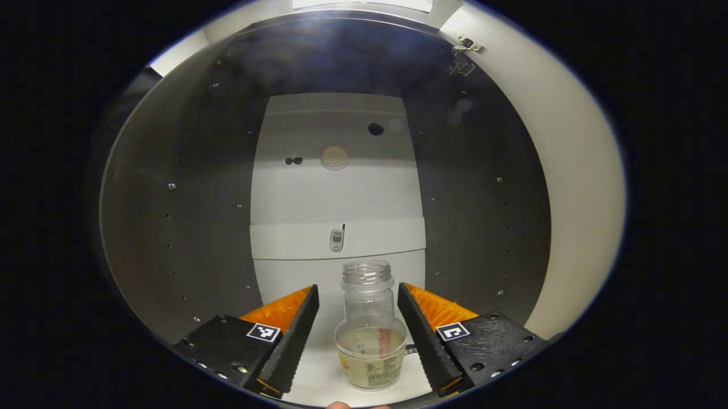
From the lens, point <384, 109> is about 42.9 cm away.
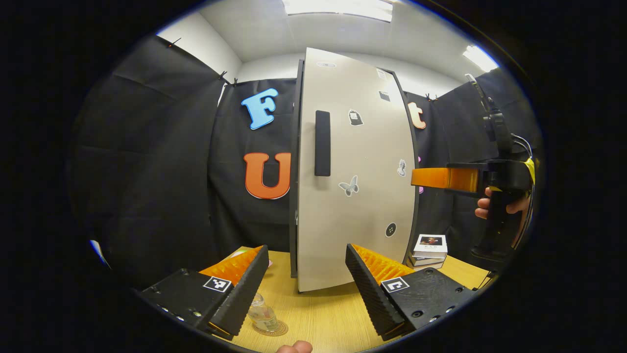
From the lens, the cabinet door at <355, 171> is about 38.0 cm away.
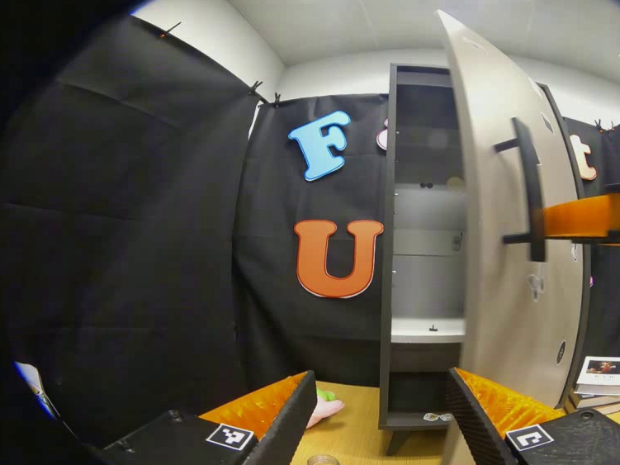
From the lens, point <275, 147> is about 119.2 cm away.
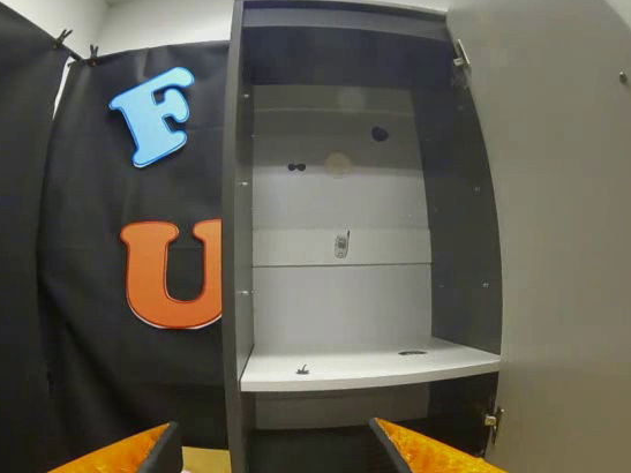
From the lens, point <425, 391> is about 70.5 cm away.
